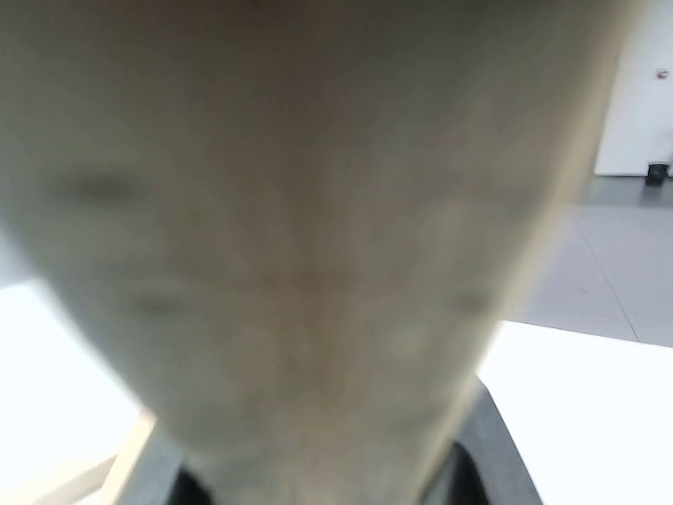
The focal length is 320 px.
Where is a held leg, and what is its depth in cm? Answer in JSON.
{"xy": [304, 241], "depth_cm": 4.4}
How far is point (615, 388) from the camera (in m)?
0.283
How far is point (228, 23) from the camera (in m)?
0.036
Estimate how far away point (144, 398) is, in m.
0.053
